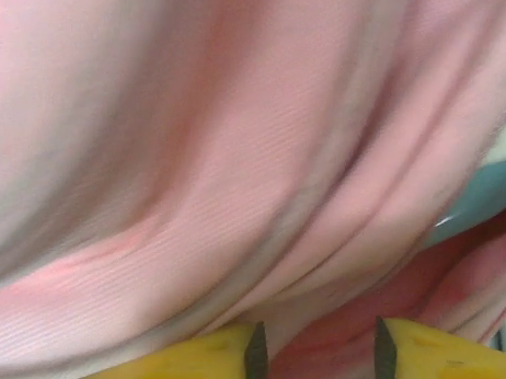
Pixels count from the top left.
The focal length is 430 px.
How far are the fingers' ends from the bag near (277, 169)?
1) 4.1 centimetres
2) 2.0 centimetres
1
